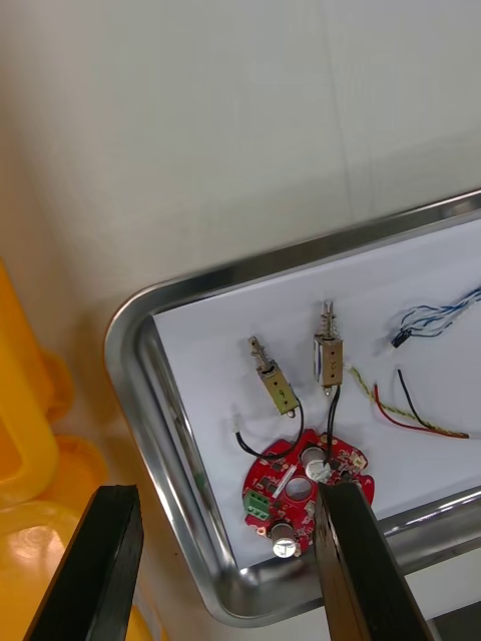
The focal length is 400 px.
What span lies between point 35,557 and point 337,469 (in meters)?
0.20

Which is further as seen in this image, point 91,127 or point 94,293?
point 94,293

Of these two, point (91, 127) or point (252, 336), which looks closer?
point (91, 127)

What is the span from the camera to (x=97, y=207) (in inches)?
8.33

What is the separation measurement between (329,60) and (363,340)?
6.46 inches

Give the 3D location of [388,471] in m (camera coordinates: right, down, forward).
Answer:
(0.117, 0.119, 0.291)

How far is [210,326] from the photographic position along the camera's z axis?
0.776 ft

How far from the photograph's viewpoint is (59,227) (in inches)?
8.33

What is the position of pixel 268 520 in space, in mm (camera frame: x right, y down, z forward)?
(26, 148, 276)

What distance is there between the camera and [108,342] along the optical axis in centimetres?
20.2

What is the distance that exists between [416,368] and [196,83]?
22.4 cm

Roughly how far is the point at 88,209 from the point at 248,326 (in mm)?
112

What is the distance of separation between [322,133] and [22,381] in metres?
0.20

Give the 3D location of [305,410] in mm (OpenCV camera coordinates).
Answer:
(50, 67, 264)

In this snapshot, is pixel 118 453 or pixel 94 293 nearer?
pixel 94 293

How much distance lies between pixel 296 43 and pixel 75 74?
0.11 metres

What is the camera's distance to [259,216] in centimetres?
22.6

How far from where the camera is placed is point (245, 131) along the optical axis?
213 millimetres

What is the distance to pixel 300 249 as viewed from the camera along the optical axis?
0.20 meters

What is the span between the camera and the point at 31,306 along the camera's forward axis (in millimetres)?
220

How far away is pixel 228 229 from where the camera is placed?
226 millimetres
